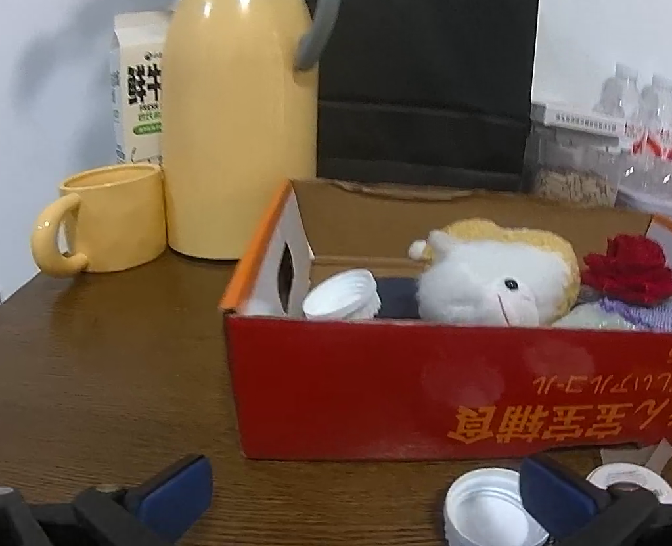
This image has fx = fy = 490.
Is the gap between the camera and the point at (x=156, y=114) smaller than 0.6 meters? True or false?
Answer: True.
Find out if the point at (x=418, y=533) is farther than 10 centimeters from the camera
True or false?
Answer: True.
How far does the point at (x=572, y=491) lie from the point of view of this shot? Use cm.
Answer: Approximately 9.7 centimeters.
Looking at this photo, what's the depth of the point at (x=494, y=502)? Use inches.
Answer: Approximately 6.2 inches.
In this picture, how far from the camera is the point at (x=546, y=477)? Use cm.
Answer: Approximately 11.0 centimeters.
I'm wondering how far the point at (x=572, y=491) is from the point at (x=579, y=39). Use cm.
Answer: Approximately 64.4 centimeters.
